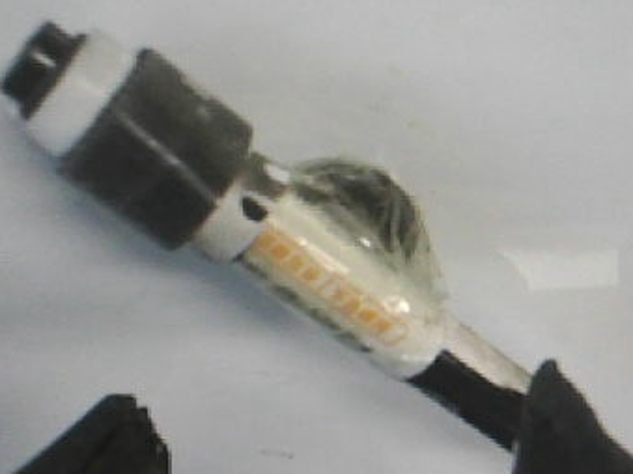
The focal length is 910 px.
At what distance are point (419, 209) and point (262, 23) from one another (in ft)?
0.14

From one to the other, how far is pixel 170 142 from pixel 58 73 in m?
0.02

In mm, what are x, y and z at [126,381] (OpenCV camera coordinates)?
(-39, 30, 191)

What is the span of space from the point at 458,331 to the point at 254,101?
0.05 meters

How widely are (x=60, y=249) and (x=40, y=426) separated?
48 millimetres

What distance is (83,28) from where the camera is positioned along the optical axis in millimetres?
147

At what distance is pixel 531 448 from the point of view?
0.371 feet

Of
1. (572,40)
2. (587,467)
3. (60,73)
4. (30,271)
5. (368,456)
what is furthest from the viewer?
(368,456)

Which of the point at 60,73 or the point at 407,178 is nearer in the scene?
the point at 60,73

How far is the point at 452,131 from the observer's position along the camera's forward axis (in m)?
0.16

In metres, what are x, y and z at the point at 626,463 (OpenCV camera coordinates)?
(0.033, 0.024, 0.096)

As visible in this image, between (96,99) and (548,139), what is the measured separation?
7.8cm

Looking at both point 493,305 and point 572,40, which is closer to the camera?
point 572,40

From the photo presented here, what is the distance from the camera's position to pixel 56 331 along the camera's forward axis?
0.18m

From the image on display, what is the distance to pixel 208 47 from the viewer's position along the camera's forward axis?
0.15 m

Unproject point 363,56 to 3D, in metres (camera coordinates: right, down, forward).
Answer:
(0.008, -0.030, 0.150)

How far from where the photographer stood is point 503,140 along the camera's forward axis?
0.526ft

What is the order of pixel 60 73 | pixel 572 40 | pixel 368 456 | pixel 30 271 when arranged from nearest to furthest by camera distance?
pixel 60 73 < pixel 572 40 < pixel 30 271 < pixel 368 456

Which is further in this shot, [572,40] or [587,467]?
[572,40]

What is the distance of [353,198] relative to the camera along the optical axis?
152 millimetres

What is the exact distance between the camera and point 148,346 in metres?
0.18

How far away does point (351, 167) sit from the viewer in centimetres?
15.7

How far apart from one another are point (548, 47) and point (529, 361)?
70mm
